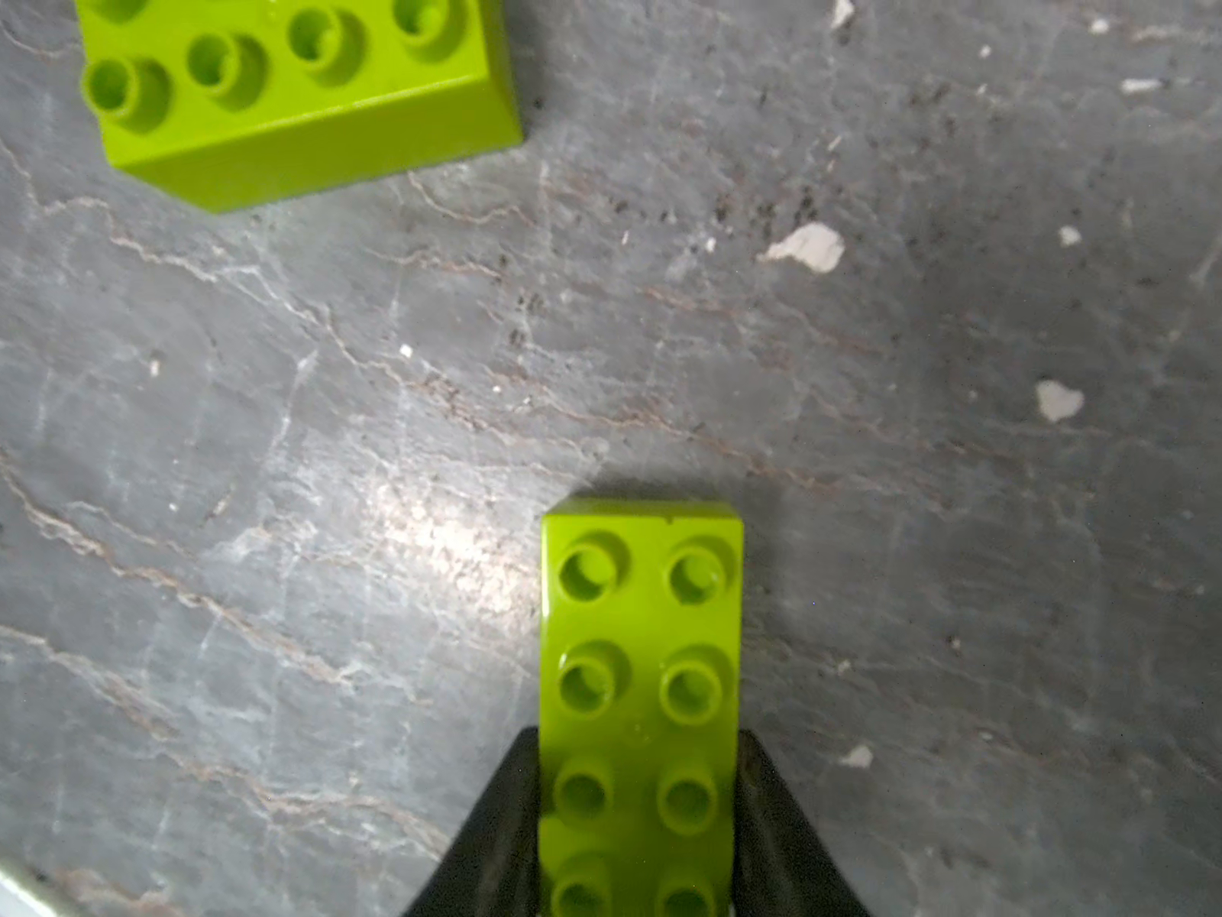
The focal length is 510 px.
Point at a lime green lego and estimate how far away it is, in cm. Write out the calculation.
Location: (250, 100)
Edges: (89, 105), (515, 105)
Size in pixels = 515 - 89 = 426 px
Physical size: about 6.4 cm
Distance = focal length * physical size / size in pixels = 510 * 6.4 / 426 = 7.7 cm
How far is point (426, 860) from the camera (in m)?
0.105
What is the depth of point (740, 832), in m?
0.079
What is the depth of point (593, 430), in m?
0.098
